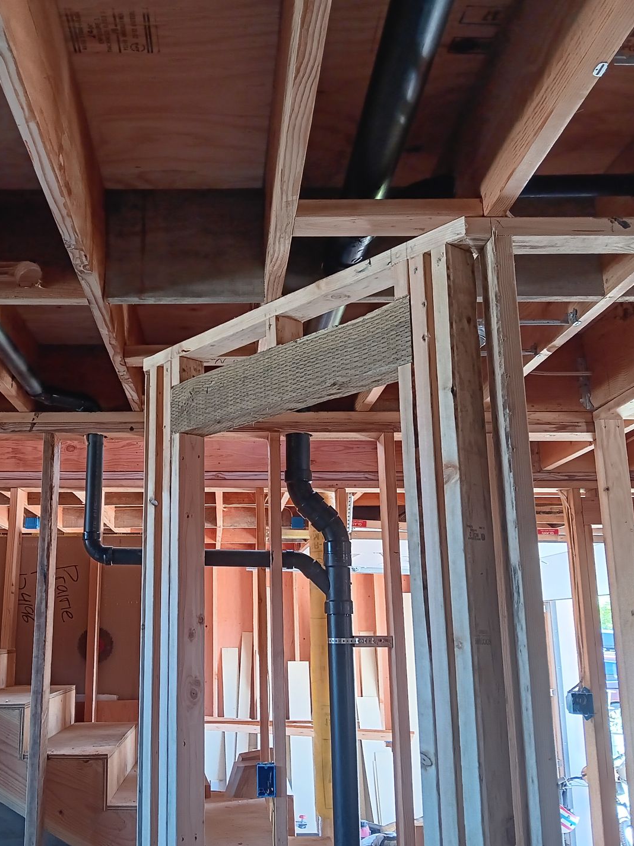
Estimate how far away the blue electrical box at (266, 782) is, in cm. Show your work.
Opposite edges: (266, 762), (266, 798)
Real size ≈ 13.1 cm
Size in pixels = 798 - 762 = 36 px
Focal length ≈ 810 px
Depth = focal length · real size / size in pixels = 810 · 13.1 / 36 = 294.8 cm
